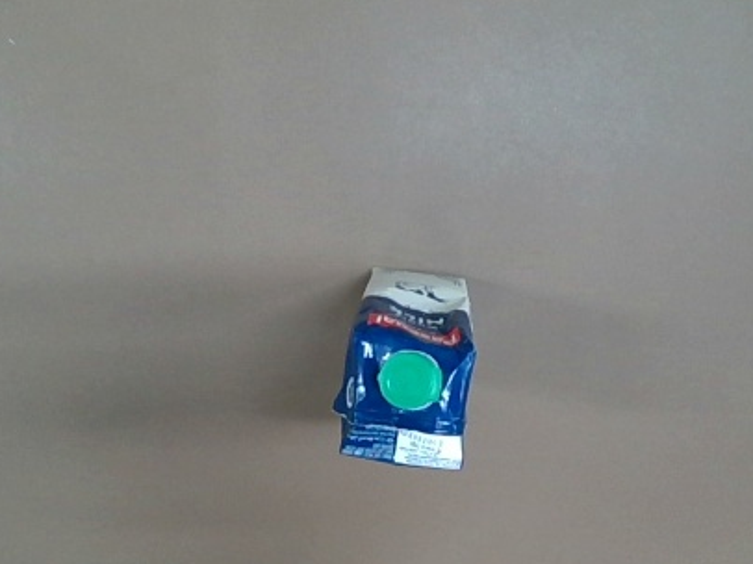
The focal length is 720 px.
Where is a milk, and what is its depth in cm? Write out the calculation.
Pixel: (407, 386)
Edges: (345, 359), (472, 376)
Apparent size = √((472 − 345)² + (376 − 359)²) = 128 px
Real size ≈ 7.1 cm
Depth = focal length × real size / apparent size = 720 × 7.1 / 128 = 39.9 cm
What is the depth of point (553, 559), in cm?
63.6
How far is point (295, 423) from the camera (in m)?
0.609
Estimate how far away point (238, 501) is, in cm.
62.5
